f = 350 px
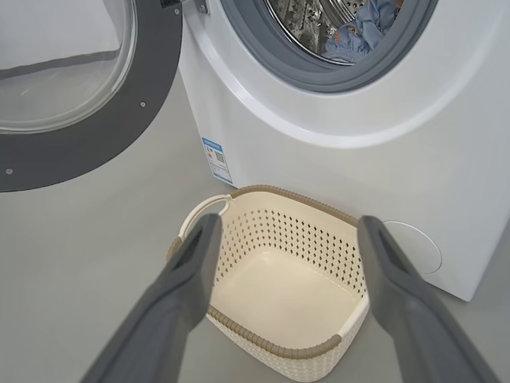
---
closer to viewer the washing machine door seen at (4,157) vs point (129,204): washing machine door seen at (4,157)
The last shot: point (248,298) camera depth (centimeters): 57.0
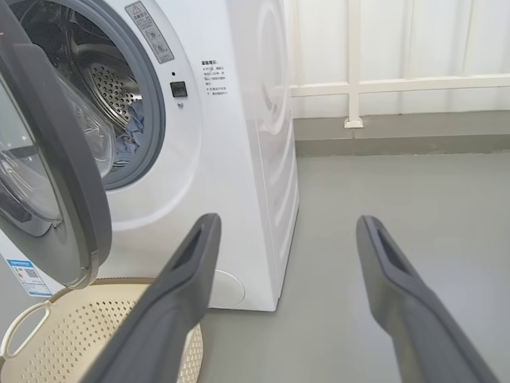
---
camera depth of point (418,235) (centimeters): 80.7
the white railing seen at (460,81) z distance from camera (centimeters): 111.4
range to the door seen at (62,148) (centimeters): 29.7
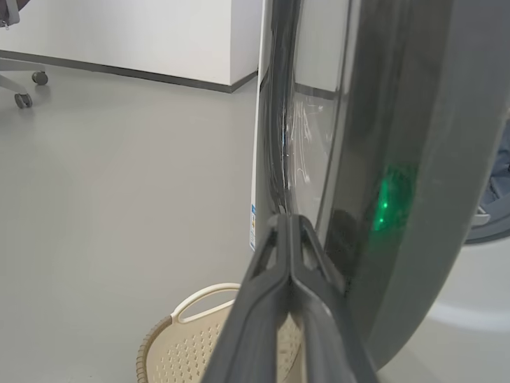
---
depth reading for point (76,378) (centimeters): 48.6
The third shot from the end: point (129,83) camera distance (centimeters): 48.4
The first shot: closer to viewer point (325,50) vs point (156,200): point (325,50)
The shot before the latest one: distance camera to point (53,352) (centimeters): 60.2
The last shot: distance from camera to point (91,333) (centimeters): 54.3
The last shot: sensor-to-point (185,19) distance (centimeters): 156.4
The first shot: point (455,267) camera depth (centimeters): 46.3
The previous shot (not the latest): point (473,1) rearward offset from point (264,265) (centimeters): 40.6
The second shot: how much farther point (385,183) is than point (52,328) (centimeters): 42.5
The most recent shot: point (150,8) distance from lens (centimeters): 158.1
